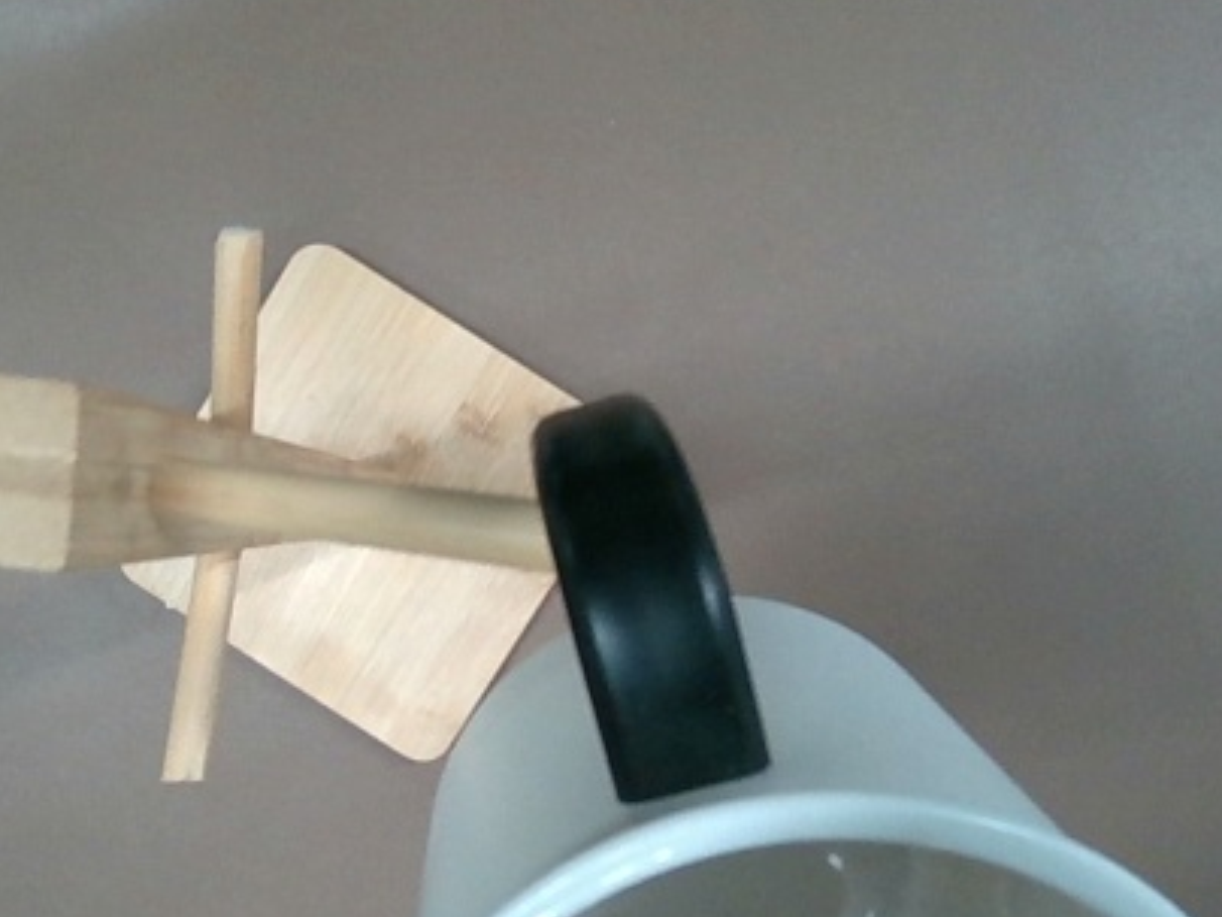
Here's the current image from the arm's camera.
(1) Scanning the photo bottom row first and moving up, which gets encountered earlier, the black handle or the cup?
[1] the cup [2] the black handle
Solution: 1
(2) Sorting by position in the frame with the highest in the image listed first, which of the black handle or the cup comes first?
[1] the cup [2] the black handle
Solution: 2
